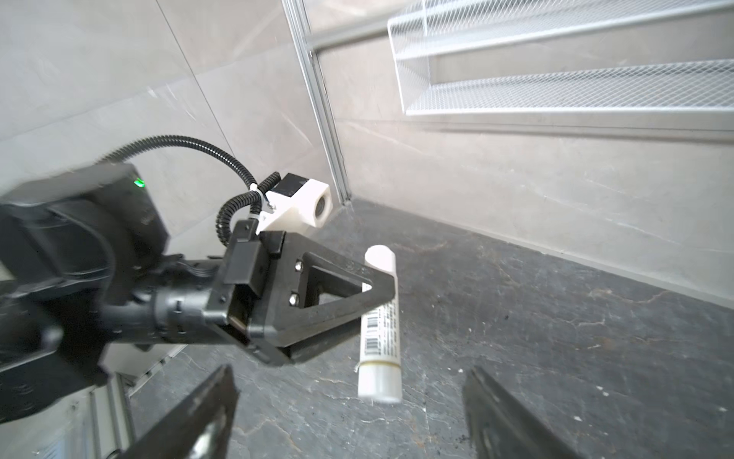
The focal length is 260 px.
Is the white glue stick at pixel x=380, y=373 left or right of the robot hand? With respect to the fingers, the white glue stick at pixel x=380, y=373 is located on the right.
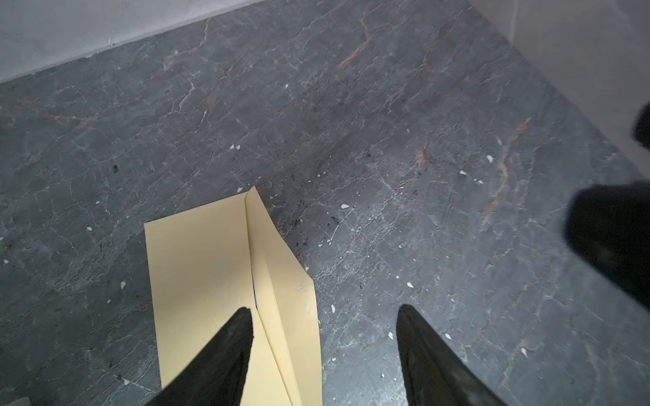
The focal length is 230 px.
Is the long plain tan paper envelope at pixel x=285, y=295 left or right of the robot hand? With respect to the fingers, the long plain tan paper envelope at pixel x=285, y=295 is located on the left.
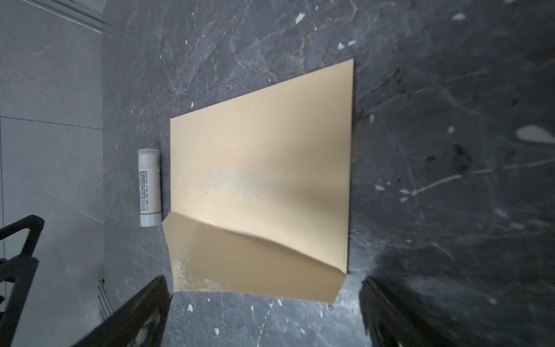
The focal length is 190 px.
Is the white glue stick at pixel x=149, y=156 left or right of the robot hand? With respect to the fingers, the white glue stick at pixel x=149, y=156 is located on the left.
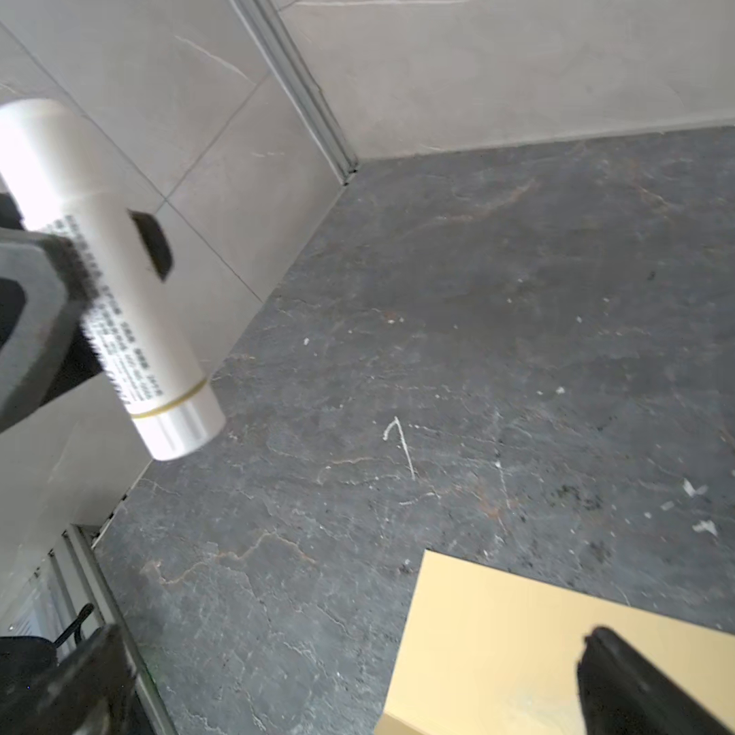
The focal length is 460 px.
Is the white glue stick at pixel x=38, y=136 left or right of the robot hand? With respect to the fingers, the white glue stick at pixel x=38, y=136 is located on the left.
